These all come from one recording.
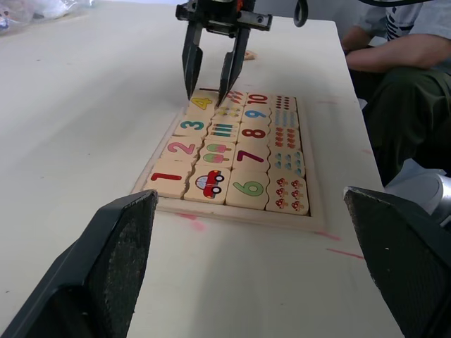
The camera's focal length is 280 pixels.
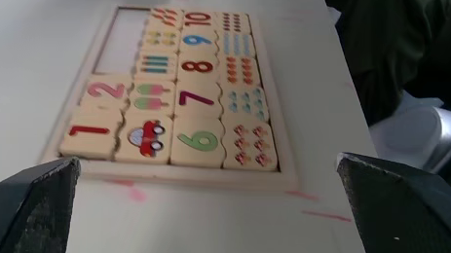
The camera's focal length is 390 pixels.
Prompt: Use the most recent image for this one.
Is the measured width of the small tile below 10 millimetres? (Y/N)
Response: N

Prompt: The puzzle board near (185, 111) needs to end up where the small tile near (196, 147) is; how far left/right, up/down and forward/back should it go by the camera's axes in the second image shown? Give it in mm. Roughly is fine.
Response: 5 millimetres right, 20 millimetres down, 22 millimetres back

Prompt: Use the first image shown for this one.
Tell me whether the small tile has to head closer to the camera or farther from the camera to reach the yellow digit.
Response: Farther

